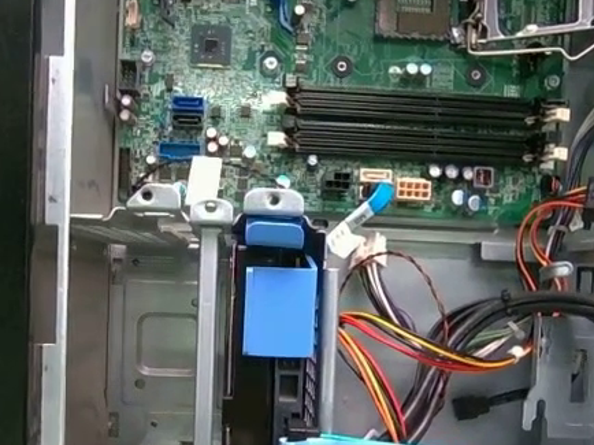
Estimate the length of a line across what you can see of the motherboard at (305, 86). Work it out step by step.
Actual size ~ 24.1 cm
Endpoints: (118, 81), (560, 95)
Size in the image = sqrt((560 - 118)**2 + (95 - 81)**2) = 442 px
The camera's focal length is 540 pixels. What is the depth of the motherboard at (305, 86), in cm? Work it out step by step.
Depth = focal length * actual size / size in the image = 540 * 24.1 / 442 = 29.4 cm
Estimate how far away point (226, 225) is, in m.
0.156
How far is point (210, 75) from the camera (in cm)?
29.0
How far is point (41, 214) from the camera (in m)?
0.142
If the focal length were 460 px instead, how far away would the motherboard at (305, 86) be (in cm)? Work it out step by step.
Depth = focal length * actual size / size in the image = 460 * 24.1 / 442 = 25.1 cm
